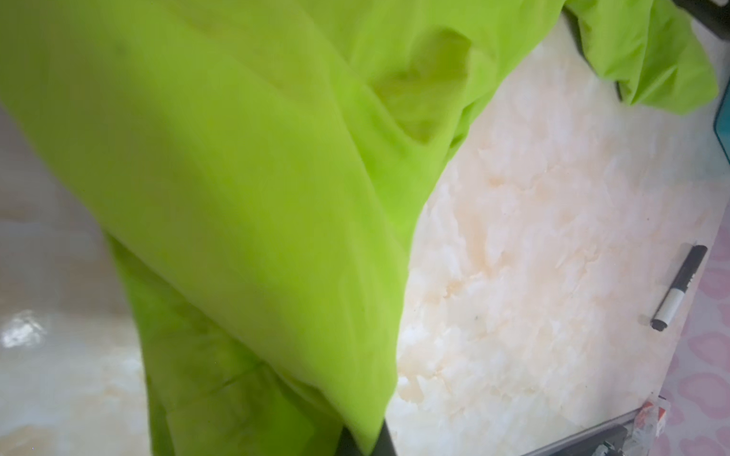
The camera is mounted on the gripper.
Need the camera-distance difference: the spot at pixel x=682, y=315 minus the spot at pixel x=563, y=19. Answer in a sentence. The spot at pixel x=682, y=315 is farther from the camera than the spot at pixel x=563, y=19 by 30.9 centimetres.
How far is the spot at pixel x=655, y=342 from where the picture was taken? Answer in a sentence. The estimated depth of the spot at pixel x=655, y=342 from the camera is 49.0 centimetres.
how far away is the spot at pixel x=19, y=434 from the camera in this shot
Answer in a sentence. Looking through the camera, the spot at pixel x=19, y=434 is about 10.9 centimetres away.
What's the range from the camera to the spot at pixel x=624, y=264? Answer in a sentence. The camera is separated from the spot at pixel x=624, y=264 by 36.6 centimetres.
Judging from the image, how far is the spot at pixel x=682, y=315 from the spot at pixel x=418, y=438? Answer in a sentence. The 3D distance between the spot at pixel x=682, y=315 and the spot at pixel x=418, y=438 comes to 58.7 centimetres.
